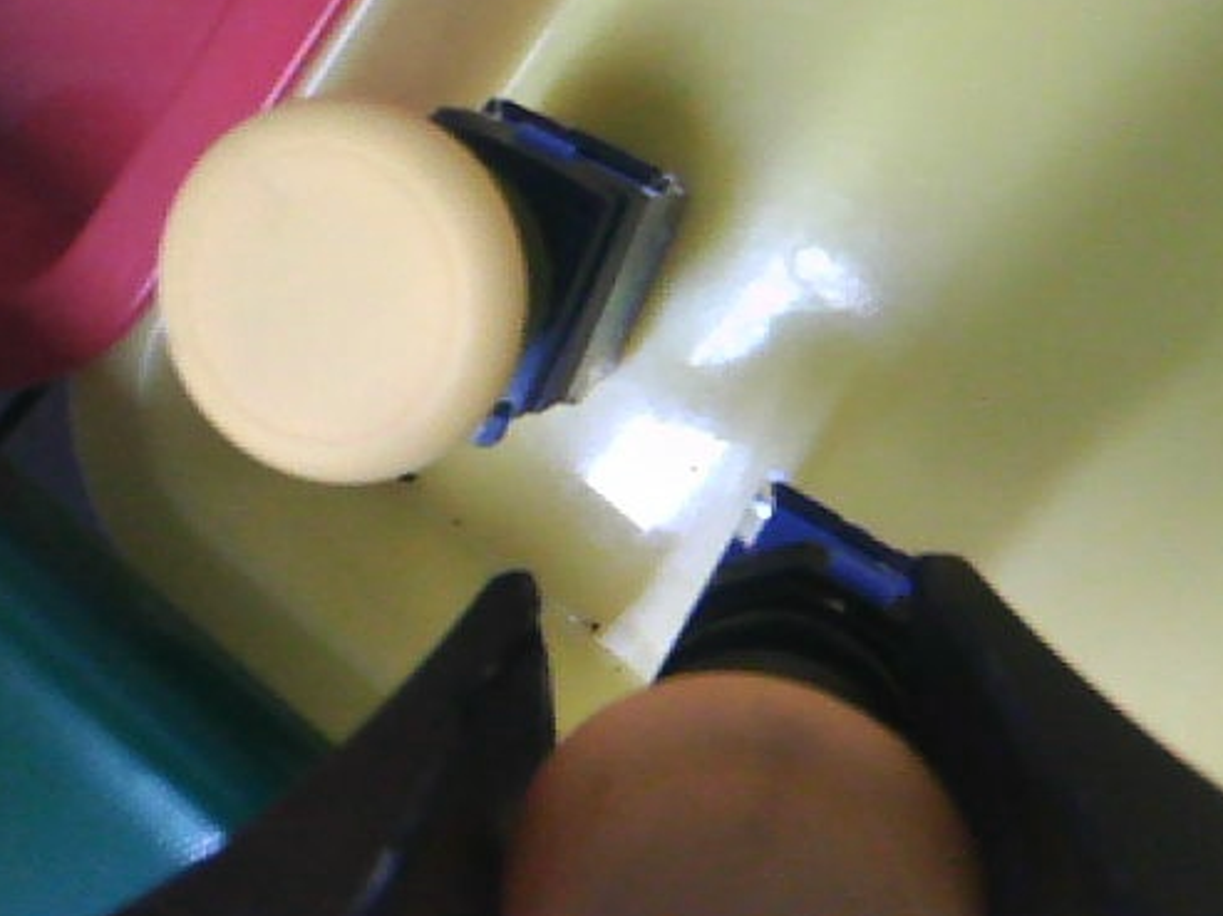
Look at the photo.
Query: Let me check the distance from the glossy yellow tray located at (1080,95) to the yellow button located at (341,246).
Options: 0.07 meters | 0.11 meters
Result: 0.11 meters
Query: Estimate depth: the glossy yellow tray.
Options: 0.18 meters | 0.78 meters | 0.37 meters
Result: 0.18 meters
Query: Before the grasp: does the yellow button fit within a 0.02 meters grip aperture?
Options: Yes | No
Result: No
